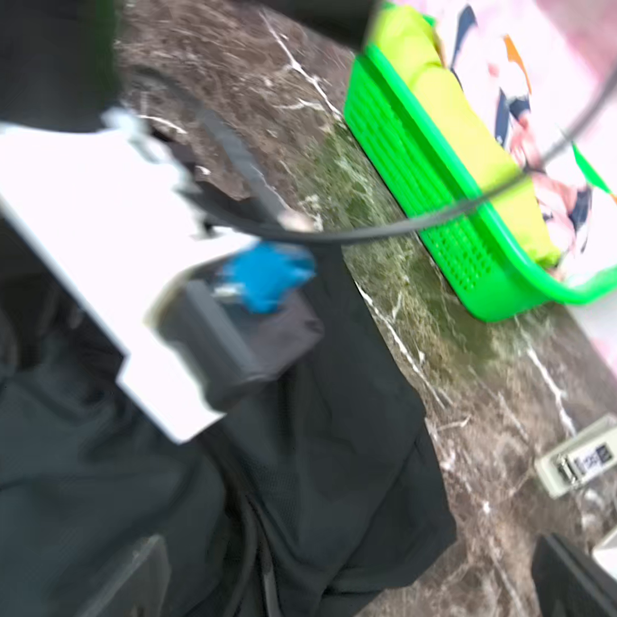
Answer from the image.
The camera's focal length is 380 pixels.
**How far am I from the basket located at (499, 282), measured at the fingertips?
(1) 170 millimeters
(2) 973 millimeters
(3) 304 millimeters
(4) 544 millimeters**
3

